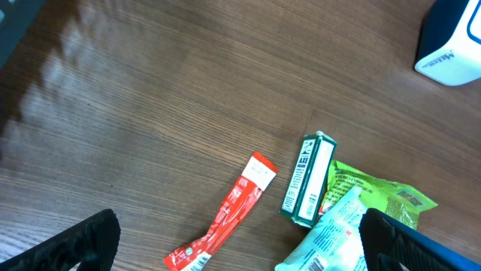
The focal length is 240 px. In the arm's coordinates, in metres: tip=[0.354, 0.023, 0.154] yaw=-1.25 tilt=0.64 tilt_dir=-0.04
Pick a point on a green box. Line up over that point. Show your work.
Green box: at (308, 184)
Going straight down, the gripper lands at: (198, 189)
Gap right in the picture: about 0.109 m
Gap up in the picture: about 0.007 m
Picture right, in the arm's axes = (cos(yaw), sin(yaw)) = (cos(-1.25), sin(-1.25)) = (0.315, -0.949)
Picture up, in the arm's axes = (-sin(yaw), cos(yaw)) = (0.949, 0.315)
Move = gap right * picture right + gap up * picture up = 0.109 * (0.315, -0.949) + 0.007 * (0.949, 0.315) = (0.041, -0.101) m
Goal = tip + move = (0.354, 0.023) + (0.041, -0.101) = (0.395, -0.078) m
Length of the move = sqrt(0.041^2 + (-0.101)^2) = 0.109 m
Lined up before the move (within 0.02 m)? 0.109 >= 0.02, so no
